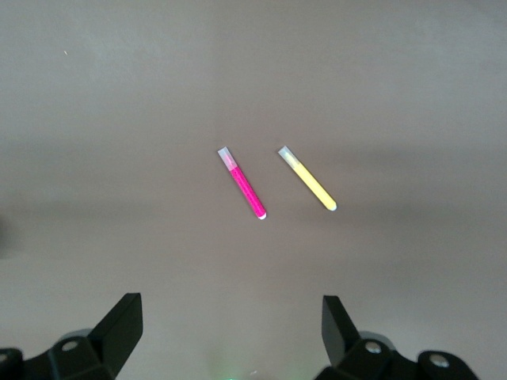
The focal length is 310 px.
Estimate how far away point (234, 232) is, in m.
0.524
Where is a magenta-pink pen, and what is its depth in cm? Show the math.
Pixel: (236, 173)
Edges: (222, 149), (264, 218)
Size in pixels = √((264 - 222)² + (218 - 149)²) = 81 px
Real size ≈ 13.0 cm
Distance = focal length · real size / size in pixels = 310 · 13.0 / 81 = 49.8 cm
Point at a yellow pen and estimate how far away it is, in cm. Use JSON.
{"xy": [283, 152], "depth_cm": 47.1}
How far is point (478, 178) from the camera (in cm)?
48.6
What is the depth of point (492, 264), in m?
0.536
